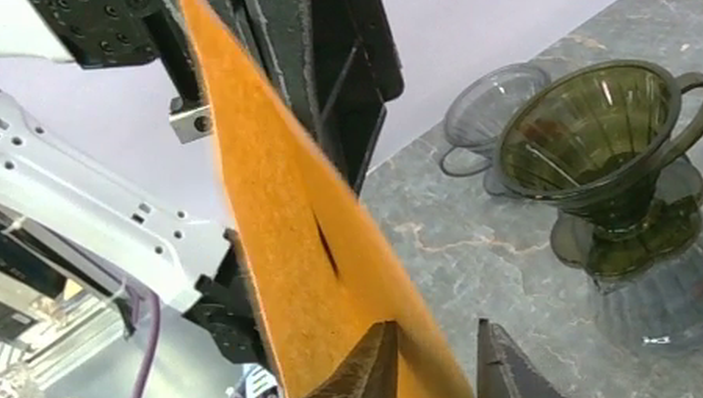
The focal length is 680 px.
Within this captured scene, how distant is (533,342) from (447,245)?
160 millimetres

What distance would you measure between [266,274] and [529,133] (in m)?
0.296

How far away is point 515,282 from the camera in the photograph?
0.546 m

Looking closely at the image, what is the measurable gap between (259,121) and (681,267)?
12.60 inches

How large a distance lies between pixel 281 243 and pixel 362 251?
0.052 ft

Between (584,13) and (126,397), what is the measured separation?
702 millimetres

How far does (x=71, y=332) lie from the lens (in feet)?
3.214

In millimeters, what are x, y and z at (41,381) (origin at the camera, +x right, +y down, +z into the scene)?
(-405, 243, 934)

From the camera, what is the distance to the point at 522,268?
0.551m

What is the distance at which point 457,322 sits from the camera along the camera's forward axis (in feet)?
1.820

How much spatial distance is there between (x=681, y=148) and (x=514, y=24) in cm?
48.7

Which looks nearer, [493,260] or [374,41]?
[374,41]

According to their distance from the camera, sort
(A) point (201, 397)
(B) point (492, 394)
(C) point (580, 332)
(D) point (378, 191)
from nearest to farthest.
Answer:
(B) point (492, 394) < (C) point (580, 332) < (A) point (201, 397) < (D) point (378, 191)

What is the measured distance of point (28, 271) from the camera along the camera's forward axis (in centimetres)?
97.2

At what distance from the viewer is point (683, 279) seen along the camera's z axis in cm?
37.0

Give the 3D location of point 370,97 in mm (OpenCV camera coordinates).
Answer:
(7, -33, 225)

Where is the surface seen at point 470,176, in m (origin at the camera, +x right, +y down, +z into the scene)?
(0.123, -0.023, 0.683)

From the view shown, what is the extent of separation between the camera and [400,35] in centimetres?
79.4

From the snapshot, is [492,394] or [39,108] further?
[39,108]

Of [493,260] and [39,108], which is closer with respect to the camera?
[493,260]

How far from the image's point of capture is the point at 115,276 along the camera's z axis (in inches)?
36.54

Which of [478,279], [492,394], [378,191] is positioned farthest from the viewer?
[378,191]

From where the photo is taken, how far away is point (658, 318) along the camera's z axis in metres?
0.386
